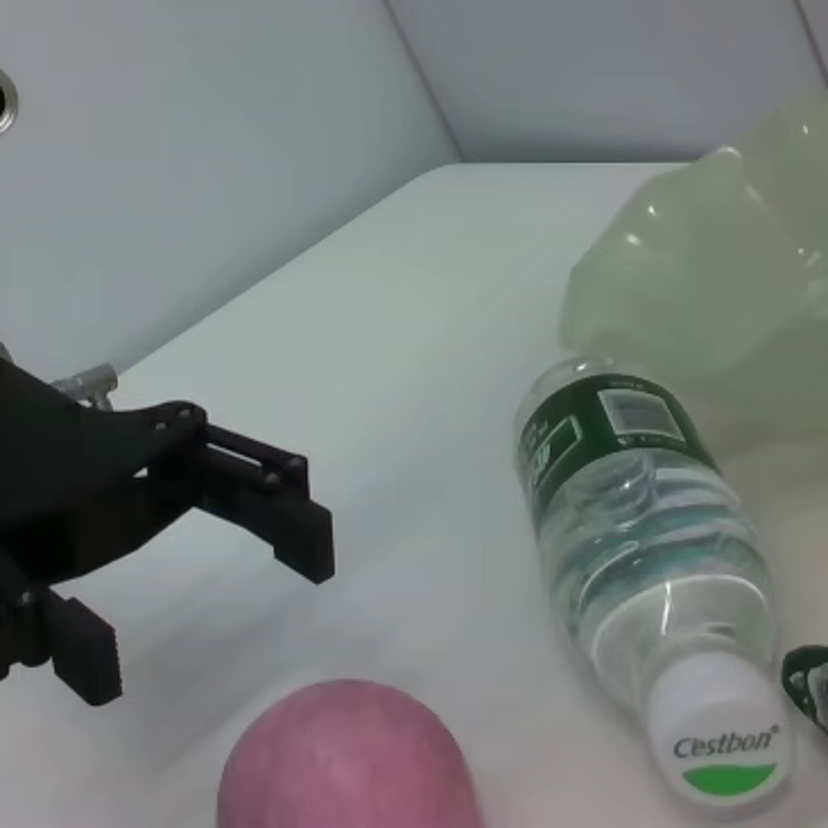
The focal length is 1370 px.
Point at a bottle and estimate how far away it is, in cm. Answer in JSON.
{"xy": [654, 568], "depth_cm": 35.6}
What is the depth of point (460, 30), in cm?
90.5
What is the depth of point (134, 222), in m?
0.918
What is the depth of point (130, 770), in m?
0.488
